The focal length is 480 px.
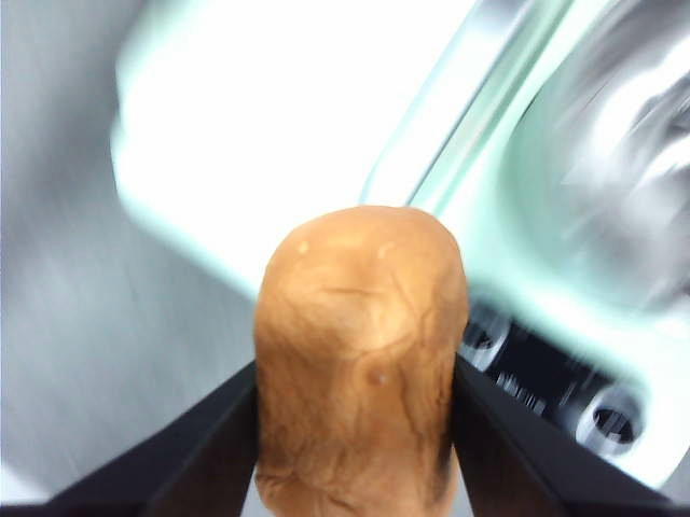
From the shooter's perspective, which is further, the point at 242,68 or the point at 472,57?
the point at 242,68

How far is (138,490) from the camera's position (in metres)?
0.070

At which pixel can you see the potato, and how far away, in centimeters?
(361, 357), 9.3 centimeters

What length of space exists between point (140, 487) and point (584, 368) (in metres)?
0.251

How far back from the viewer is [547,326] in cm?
27.1

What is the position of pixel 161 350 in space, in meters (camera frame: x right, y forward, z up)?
(-0.134, 0.340, -0.065)

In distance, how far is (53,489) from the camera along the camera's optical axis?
339 millimetres

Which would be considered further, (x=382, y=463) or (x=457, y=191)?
(x=457, y=191)

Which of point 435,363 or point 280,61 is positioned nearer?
point 435,363

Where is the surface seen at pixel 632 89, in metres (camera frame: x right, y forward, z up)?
(0.114, 0.199, 0.068)

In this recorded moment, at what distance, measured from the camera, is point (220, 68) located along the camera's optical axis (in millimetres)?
256

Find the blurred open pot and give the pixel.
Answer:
(604, 151)

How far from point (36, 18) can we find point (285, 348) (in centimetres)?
39.4

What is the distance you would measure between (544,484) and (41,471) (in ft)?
1.260

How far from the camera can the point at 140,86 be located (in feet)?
0.850

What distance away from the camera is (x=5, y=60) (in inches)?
14.13

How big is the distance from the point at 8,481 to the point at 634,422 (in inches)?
16.01

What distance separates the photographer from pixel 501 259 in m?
0.275

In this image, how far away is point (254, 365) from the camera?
0.117 meters
